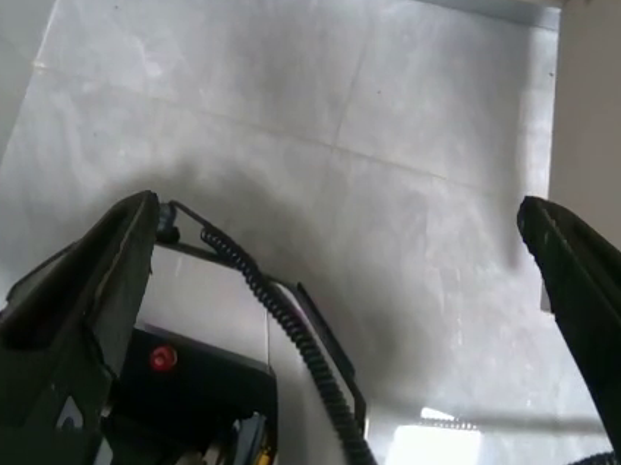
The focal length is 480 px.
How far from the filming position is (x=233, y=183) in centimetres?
79.4

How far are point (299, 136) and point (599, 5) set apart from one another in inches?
17.37

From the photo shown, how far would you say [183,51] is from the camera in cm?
82.1

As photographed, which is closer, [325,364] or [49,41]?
[325,364]

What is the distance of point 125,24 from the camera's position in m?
0.834

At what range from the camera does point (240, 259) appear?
20.79 inches

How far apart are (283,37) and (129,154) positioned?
0.332 metres

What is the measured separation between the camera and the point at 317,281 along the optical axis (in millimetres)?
762

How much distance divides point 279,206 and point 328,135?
143 mm

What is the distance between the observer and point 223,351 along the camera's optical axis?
528 millimetres

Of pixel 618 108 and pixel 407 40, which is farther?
pixel 407 40

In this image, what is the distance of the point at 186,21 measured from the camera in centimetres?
82.2

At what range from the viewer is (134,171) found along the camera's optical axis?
0.818 m

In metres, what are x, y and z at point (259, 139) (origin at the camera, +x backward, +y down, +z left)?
(-0.795, -0.156, 0.084)

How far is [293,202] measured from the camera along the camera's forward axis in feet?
2.554

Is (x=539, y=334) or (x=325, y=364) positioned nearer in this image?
(x=325, y=364)

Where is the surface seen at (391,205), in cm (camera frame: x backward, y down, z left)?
(-75.7, -4.4, -12.9)

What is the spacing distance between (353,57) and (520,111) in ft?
0.916

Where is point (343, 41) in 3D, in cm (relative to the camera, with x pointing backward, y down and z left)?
(-78.6, -31.9, -5.5)

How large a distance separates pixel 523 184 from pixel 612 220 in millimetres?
304

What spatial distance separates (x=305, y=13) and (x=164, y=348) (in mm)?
587
